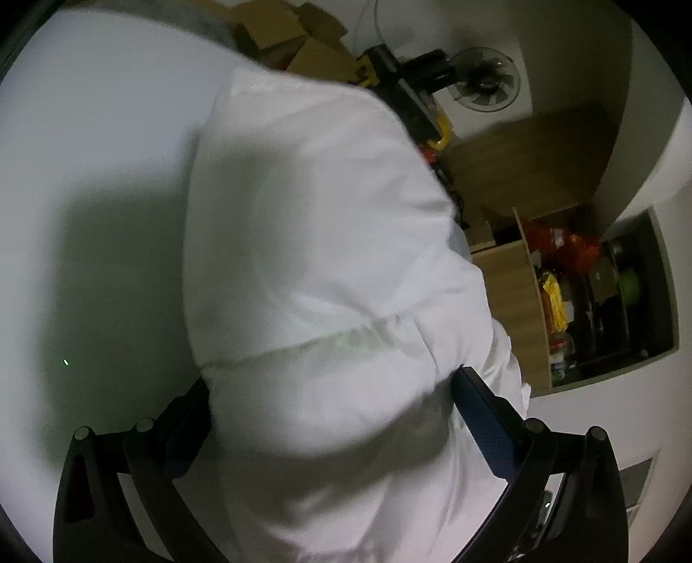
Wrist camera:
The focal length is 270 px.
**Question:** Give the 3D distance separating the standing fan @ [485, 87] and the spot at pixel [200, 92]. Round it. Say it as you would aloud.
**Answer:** One hundred fifty-six centimetres.

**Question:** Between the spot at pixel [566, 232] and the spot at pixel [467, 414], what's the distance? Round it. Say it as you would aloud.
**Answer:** One hundred ninety centimetres.

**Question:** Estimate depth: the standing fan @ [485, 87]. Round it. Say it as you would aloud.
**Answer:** Ninety-seven centimetres.

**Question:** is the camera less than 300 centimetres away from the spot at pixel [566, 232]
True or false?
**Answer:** True.

